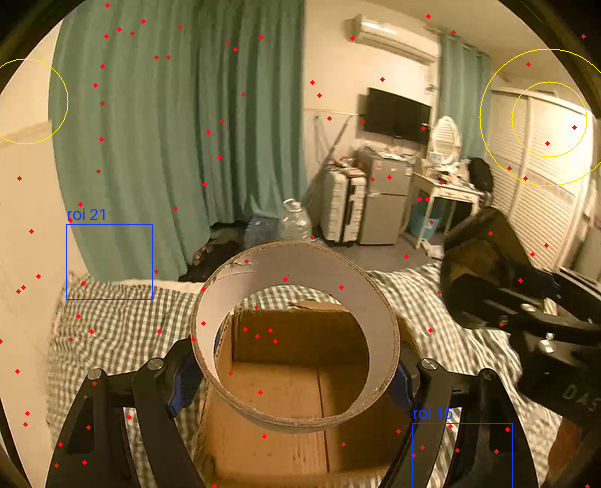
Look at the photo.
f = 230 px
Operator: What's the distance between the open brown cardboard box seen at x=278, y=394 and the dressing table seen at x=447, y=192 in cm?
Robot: Measured point to point, the open brown cardboard box seen at x=278, y=394 and the dressing table seen at x=447, y=192 are 189.0 centimetres apart.
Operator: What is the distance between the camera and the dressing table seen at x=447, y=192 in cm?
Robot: Along the camera's viewing axis, the dressing table seen at x=447, y=192 is 151.8 centimetres out.
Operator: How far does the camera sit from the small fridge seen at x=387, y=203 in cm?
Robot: Seen from the camera, the small fridge seen at x=387, y=203 lies at a depth of 165.6 centimetres.
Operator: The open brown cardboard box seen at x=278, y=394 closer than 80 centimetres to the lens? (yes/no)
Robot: yes
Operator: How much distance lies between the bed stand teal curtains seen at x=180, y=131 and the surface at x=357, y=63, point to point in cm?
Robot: The surface at x=357, y=63 lies at a distance from the bed stand teal curtains seen at x=180, y=131 of about 153.5 centimetres.
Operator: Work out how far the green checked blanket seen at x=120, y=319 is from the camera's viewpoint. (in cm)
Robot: The depth at the green checked blanket seen at x=120, y=319 is 40.1 centimetres.
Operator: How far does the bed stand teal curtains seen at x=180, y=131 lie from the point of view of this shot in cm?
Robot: The bed stand teal curtains seen at x=180, y=131 are at a depth of 102.6 centimetres.
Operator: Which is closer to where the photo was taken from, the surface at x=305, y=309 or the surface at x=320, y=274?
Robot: For the surface at x=305, y=309 versus the surface at x=320, y=274, closer to the camera is the surface at x=320, y=274.
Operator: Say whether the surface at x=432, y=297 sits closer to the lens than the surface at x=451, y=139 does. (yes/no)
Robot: yes
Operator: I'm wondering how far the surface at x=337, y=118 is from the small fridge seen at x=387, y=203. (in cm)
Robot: Measured in 3D, the distance from the small fridge seen at x=387, y=203 to the surface at x=337, y=118 is 83.0 centimetres.
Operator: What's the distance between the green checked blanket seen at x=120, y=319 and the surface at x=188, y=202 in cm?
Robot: distance from the green checked blanket seen at x=120, y=319 to the surface at x=188, y=202 is roughly 100.4 centimetres
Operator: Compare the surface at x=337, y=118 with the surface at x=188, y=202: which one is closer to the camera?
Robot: Of the surface at x=188, y=202 and the surface at x=337, y=118, the one nearer the lens is the surface at x=188, y=202.
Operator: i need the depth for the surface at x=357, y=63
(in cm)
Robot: The range from the camera to the surface at x=357, y=63 is 139.2 centimetres.
